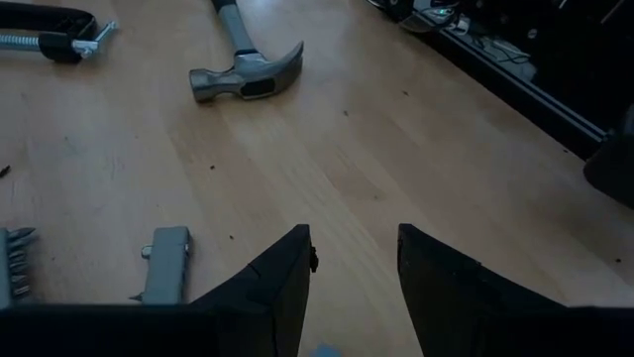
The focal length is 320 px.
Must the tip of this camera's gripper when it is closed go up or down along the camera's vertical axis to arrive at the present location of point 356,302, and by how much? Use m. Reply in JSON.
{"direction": "down", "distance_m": 0.049}

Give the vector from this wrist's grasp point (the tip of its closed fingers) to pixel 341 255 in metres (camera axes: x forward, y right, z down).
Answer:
(0.083, 0.003, 0.026)

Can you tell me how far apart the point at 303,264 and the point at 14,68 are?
1.072 feet

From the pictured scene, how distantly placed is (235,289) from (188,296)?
0.402ft

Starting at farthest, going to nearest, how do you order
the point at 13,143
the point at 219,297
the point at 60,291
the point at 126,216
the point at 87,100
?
the point at 87,100 > the point at 13,143 > the point at 126,216 > the point at 60,291 > the point at 219,297

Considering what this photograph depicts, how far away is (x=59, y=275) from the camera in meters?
0.17

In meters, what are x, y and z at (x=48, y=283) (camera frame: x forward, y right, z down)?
(0.163, -0.139, 0.053)

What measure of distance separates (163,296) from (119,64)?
0.752 feet

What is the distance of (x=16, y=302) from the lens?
149 millimetres

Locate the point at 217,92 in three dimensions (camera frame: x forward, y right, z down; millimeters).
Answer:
(262, -83, -72)

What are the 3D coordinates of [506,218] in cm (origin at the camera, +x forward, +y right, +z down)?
(22.5, 13.3, 2.7)

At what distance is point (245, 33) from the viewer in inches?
12.15

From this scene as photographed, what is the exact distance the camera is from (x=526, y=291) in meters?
0.06

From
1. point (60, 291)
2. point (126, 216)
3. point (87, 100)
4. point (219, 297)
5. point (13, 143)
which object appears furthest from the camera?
point (87, 100)

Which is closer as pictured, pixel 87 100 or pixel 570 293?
pixel 570 293

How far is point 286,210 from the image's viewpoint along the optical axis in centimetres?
20.8

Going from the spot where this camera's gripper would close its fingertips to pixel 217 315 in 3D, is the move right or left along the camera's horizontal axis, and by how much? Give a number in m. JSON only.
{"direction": "left", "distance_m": 0.022}

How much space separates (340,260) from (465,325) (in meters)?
0.13

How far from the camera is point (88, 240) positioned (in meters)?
0.18

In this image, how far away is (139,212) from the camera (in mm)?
194

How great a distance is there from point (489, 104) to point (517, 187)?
0.346 feet

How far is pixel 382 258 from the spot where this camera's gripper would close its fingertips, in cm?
9.4

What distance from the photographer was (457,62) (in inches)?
13.77

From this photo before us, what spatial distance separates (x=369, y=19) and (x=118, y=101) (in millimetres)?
301

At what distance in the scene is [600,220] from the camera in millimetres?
234

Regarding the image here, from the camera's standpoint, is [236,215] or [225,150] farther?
[225,150]

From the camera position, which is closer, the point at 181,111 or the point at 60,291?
the point at 60,291
